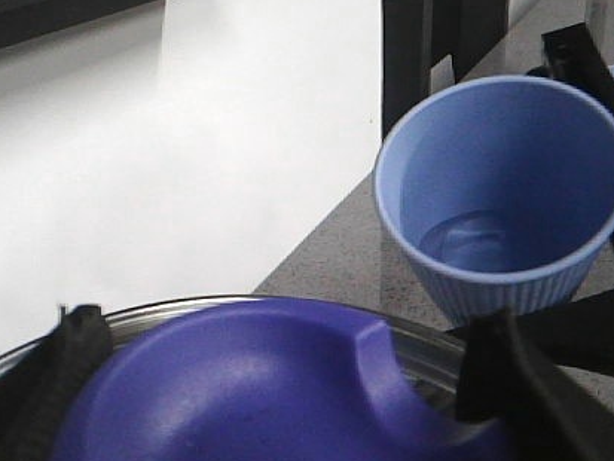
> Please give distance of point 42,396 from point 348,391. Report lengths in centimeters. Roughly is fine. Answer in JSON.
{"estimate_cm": 4}
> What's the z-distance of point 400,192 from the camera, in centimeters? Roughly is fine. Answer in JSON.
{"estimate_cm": 28}
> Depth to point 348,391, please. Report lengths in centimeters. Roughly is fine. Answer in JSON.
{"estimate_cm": 11}
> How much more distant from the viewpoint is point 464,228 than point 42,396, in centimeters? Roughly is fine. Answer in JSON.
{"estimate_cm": 22}
